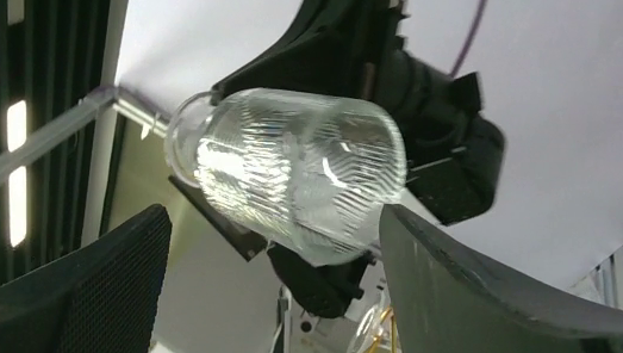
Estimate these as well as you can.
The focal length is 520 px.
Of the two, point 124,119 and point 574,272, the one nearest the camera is point 574,272.
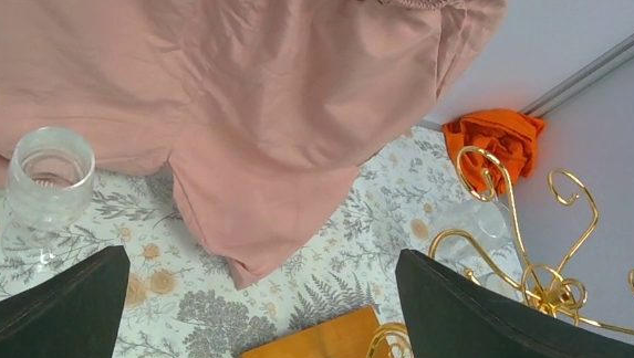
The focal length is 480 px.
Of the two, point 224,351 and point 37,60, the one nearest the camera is point 37,60.
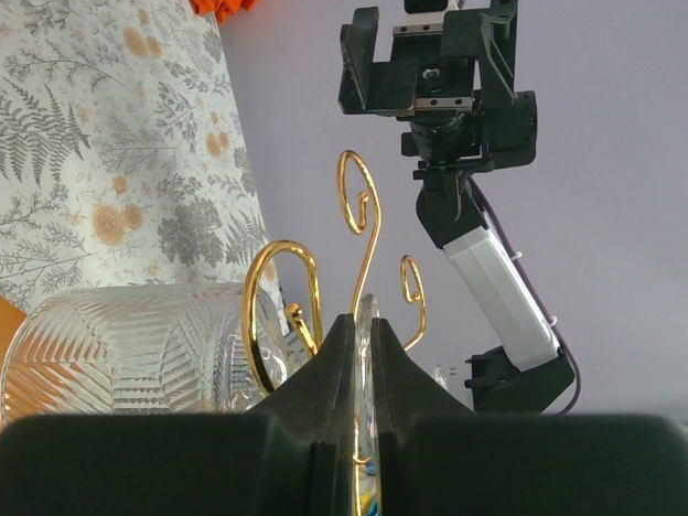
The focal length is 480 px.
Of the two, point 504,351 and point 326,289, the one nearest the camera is point 504,351.
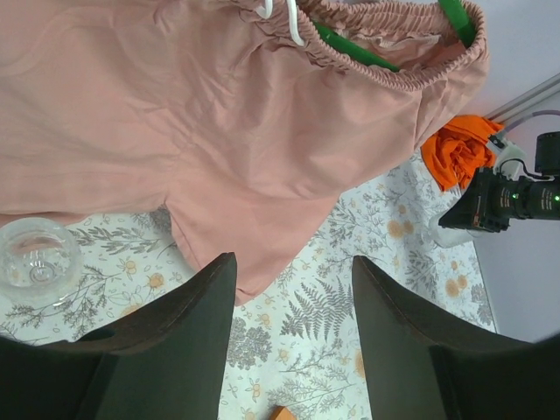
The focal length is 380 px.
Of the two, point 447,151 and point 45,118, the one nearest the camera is point 45,118.
